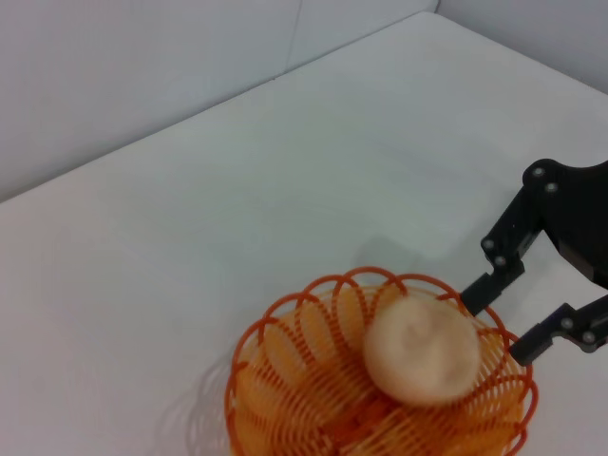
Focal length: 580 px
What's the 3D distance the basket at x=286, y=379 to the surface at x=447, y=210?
0.235 m
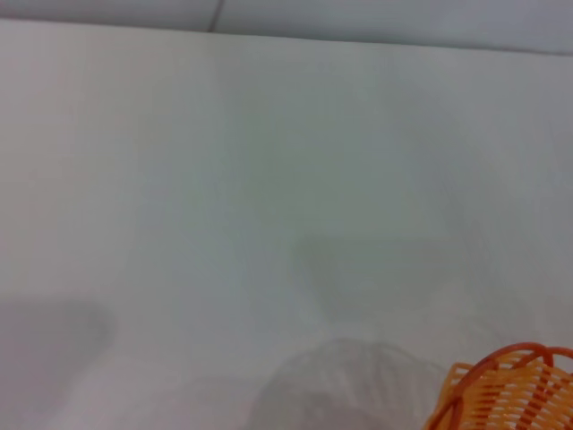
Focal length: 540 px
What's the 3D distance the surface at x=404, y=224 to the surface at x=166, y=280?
0.171 m
